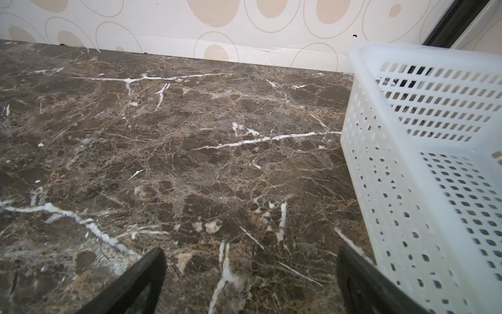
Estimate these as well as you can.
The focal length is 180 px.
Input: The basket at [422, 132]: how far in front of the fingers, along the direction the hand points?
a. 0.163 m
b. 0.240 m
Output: a
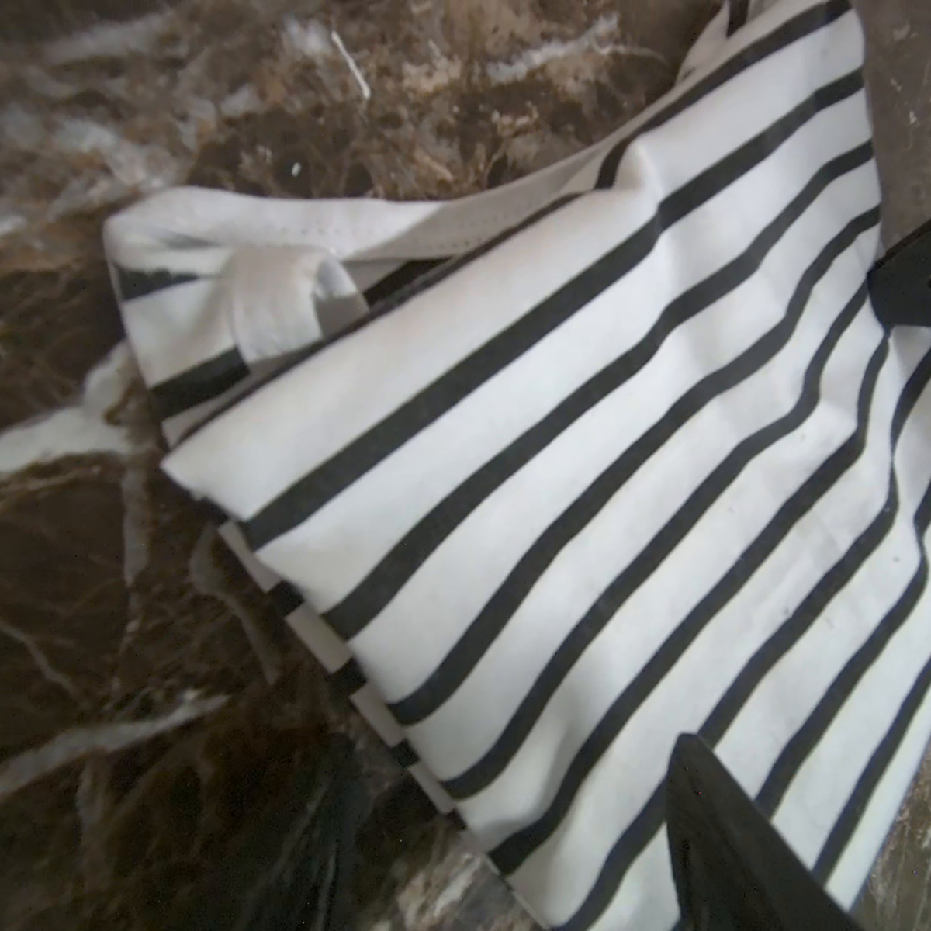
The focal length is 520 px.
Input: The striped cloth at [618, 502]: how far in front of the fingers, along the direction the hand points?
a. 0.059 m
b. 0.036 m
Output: b
